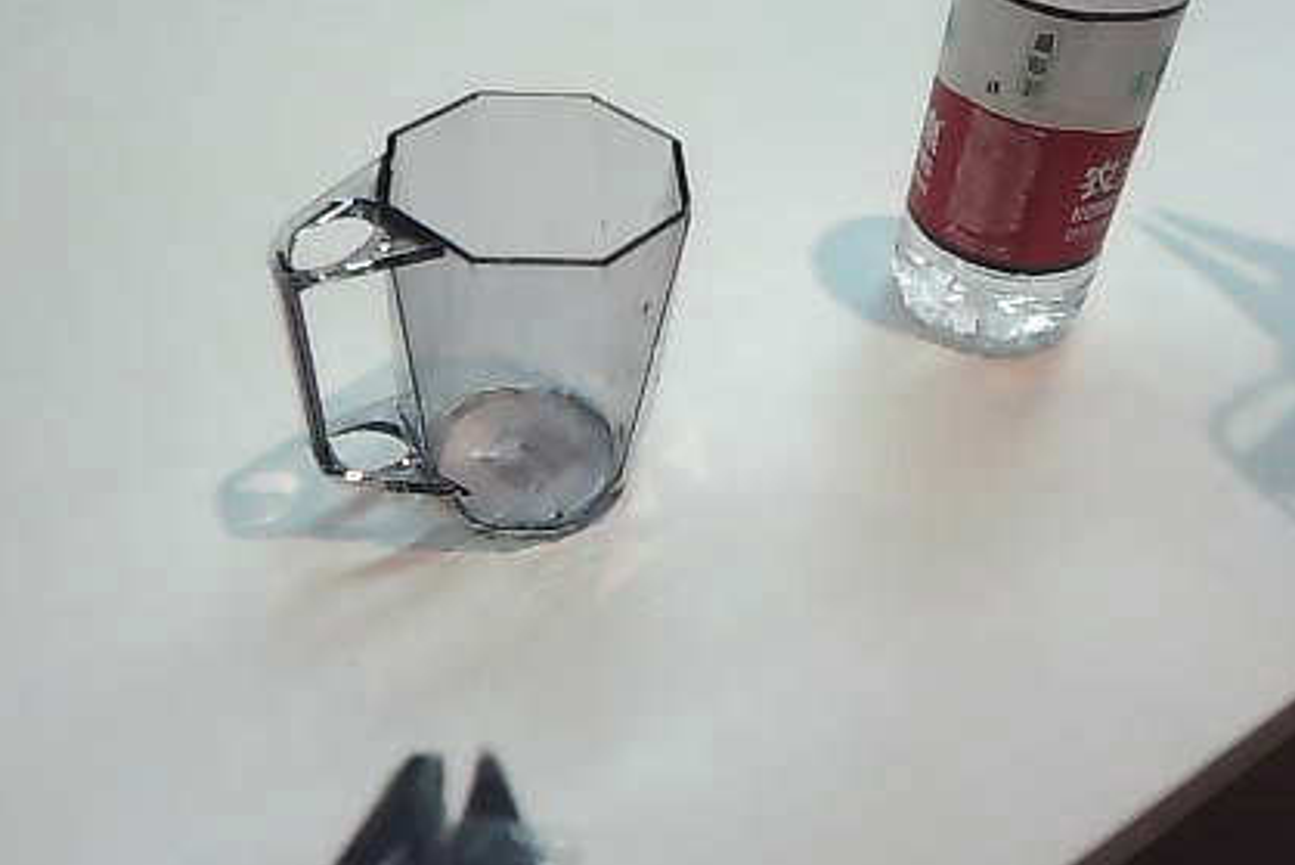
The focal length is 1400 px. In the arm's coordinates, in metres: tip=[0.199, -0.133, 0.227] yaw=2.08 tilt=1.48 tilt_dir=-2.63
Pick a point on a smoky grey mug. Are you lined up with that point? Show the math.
Smoky grey mug: pixel (528, 280)
Where the gripper would land if lowered vertically: below the image
Offset right in the image ≈ -0.006 m
Offset up in the image ≈ 0.214 m
Image right, in the arm's axes = (cos(yaw), sin(yaw)) = (cos(2.08), sin(2.08)) = (-0.487, 0.873)
Image up, in the arm's axes = (-sin(yaw), cos(yaw)) = (-0.873, -0.487)
Move = offset right · image right + offset up · image up = -0.006 · (-0.487, 0.873) + 0.214 · (-0.873, -0.487) = (-0.184, -0.109) m
New position = tip + move = (0.199, -0.133) + (-0.184, -0.109) = (0.015, -0.242) m
Length of the move = √((-0.184)² + (-0.109)²) = 0.214 m
Lined up (within 0.02 m)? 0.214 ≥ 0.02, so no
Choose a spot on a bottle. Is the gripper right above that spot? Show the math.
Bottle: pixel (1057, 60)
Where the gripper would land if lowered vertically: below the image
Offset right in the image ≈ 0.139 m
Offset up in the image ≈ 0.306 m
Image right, in the arm's axes = (cos(yaw), sin(yaw)) = (cos(2.08), sin(2.08)) = (-0.487, 0.873)
Image up, in the arm's axes = (-sin(yaw), cos(yaw)) = (-0.873, -0.487)
Move = offset right · image right + offset up · image up = 0.139 · (-0.487, 0.873) + 0.306 · (-0.873, -0.487) = (-0.335, -0.028) m
New position = tip + move = (0.199, -0.133) + (-0.335, -0.028) = (-0.136, -0.161) m
Length of the move = √((-0.335)² + (-0.028)²) = 0.336 m
Lined up (within 0.02 m)? 0.336 ≥ 0.02, so no
